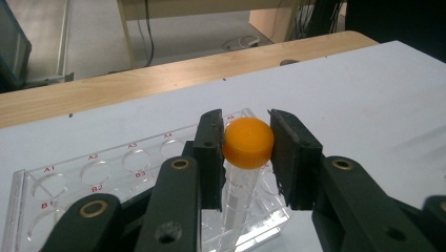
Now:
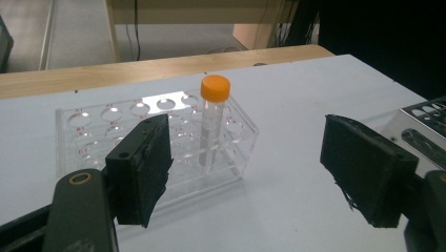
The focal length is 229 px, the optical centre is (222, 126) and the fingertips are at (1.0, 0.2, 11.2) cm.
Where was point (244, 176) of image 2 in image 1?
[284, 232]
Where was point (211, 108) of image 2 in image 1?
[242, 176]
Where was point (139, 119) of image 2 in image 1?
[135, 178]
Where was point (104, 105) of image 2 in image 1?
[87, 156]
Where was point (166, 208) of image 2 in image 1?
out of view
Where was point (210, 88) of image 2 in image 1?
[241, 150]
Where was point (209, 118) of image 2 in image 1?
[239, 185]
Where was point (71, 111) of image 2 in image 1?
[39, 171]
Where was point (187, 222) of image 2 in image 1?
out of view
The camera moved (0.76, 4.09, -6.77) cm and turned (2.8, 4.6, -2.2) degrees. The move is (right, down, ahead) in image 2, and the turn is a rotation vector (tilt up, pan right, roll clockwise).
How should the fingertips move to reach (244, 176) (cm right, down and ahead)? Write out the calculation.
Match in image 1: (284, 232)
Lens distortion: small
With the camera's turn undone = (284, 232) rotated by (-2.8, -4.6, 2.2) degrees = (262, 246)
Disparity in y = 246 - 176 = 70 px
Pixels from centre = 246 - 126 = 120 px
Depth = (focal length * move down - pixels from centre * move ahead) / disparity = (229 * 4.09 - 120 * (-6.77)) / 70 = (936.61 - (-812.4)) / 70 = 1749.01 / 70 = 25.0 cm
Right of the camera = (x - centre x) * depth / focal length = (244 - 222) * 25.0 / 229 = 2.4 cm
Down from the camera = (y - centre y) * depth / focal length = (176 - 126) * 25.0 / 229 = 5.5 cm
Offset = (right, down, depth) - fingertips = (2.4, 5.5, 25.0) - (1.0, 0.2, 11.2) = (1.4, 5.3, 13.8) cm
Would closing now pinch that exact spot? no
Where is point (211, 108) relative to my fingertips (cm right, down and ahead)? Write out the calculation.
Match in image 1: (242, 176)
Lens distortion: small
With the camera's turn undone = (242, 176) rotated by (-2.8, -4.6, 2.2) degrees = (222, 188)
Disparity in y = 188 - 108 = 80 px
Pixels from centre = 188 - 126 = 62 px
Depth = (focal length * move down - pixels from centre * move ahead) / disparity = (229 * 4.09 - 62 * (-6.77)) / 80 = (936.61 - (-419.74)) / 80 = 1356.35 / 80 = 17.0 cm
Right of the camera = (x - centre x) * depth / focal length = (211 - 222) * 17.0 / 229 = -0.8 cm
Down from the camera = (y - centre y) * depth / focal length = (108 - 126) * 17.0 / 229 = -1.3 cm
Offset = (right, down, depth) - fingertips = (-0.8, -1.3, 17.0) - (1.0, 0.2, 11.2) = (-1.8, -1.5, 5.8) cm
Would closing now pinch that exact spot? no
